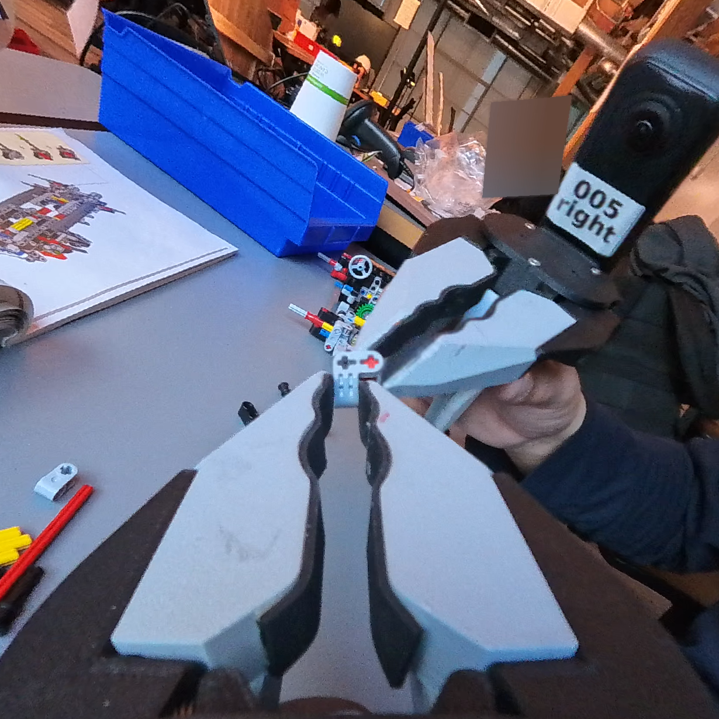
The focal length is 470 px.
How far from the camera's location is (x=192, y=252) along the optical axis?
0.414m

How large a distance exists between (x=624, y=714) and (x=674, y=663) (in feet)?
0.039

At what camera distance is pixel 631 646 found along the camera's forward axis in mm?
60

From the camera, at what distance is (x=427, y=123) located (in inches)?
118.51

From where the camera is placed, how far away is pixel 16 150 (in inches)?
15.51

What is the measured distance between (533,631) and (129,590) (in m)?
0.060

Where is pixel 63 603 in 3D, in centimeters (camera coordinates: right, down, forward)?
(-4.4, 3.6, 6.4)

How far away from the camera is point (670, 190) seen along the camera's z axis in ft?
0.703

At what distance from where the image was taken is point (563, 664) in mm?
58

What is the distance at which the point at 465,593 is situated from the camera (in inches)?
2.63

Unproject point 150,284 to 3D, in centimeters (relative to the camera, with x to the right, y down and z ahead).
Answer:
(-14.6, -4.8, 33.6)

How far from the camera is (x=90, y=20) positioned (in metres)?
2.820

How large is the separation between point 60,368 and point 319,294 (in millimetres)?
300

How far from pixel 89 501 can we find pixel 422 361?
14.6cm

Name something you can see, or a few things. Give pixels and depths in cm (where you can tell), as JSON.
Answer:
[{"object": "small grey T-shaped connector", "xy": [356, 367], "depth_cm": 14.5}, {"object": "grey table", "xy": [103, 388], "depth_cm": 24.0}, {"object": "small built assembly", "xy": [349, 290]}, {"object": "blue bin", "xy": [225, 151], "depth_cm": 51.1}]
